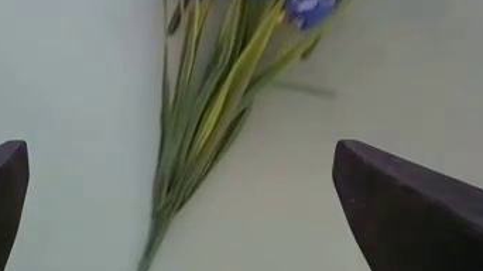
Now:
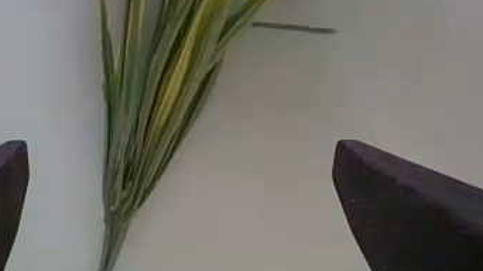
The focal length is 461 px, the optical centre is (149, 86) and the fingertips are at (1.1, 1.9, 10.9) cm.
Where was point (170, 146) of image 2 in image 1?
[206, 166]
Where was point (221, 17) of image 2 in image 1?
[247, 75]
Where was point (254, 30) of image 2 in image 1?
[277, 87]
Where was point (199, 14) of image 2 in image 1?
[233, 71]
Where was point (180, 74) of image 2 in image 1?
[216, 113]
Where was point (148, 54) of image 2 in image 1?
[194, 96]
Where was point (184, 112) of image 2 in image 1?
[217, 141]
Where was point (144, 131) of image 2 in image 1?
[186, 153]
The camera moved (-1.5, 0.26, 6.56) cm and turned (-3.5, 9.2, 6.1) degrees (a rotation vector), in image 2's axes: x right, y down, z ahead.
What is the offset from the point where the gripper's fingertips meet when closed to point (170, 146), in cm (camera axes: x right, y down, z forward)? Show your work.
Match in image 1: (206, 166)
Lens distortion: small
Without the rotation = (206, 166) rotated by (3.5, -9.2, -6.1) degrees = (138, 134)
Parallax in x = 138 - 170 = -32 px
Pixels from centre = 138 - 149 = -11 px
Depth = (focal length * move right - pixels from centre * move ahead) / parallax = (461 * (-1.5) - (-11) * 6.56) / (-32) = (-691.5 - (-72.16)) / (-32) = -619.34 / (-32) = 19.4 cm
Right of the camera = (x - centre x) * depth / focal length = (170 - 149) * 19.4 / 461 = 0.9 cm
Down from the camera = (y - centre y) * depth / focal length = (146 - 86) * 19.4 / 461 = 2.5 cm
Offset = (right, down, depth) - fingertips = (0.9, 2.5, 19.4) - (1.1, 1.9, 10.9) = (-0.2, 0.6, 8.5) cm
Between the fingers? no
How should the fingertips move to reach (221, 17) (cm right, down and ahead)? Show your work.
Match in image 1: (247, 75)
Lens distortion: small
Without the rotation = (247, 75) rotated by (3.5, -9.2, -6.1) degrees = (169, 41)
Parallax in x = 169 - 221 = -52 px
Pixels from centre = 169 - 149 = 20 px
Depth = (focal length * move right - pixels from centre * move ahead) / parallax = (461 * (-1.5) - 20 * 6.56) / (-52) = (-691.5 - 131.2) / (-52) = -822.7 / (-52) = 15.8 cm
Right of the camera = (x - centre x) * depth / focal length = (221 - 149) * 15.8 / 461 = 2.5 cm
Down from the camera = (y - centre y) * depth / focal length = (17 - 86) * 15.8 / 461 = -2.4 cm
Offset = (right, down, depth) - fingertips = (2.5, -2.4, 15.8) - (1.1, 1.9, 10.9) = (1.4, -4.3, 4.9) cm
Between the fingers? no
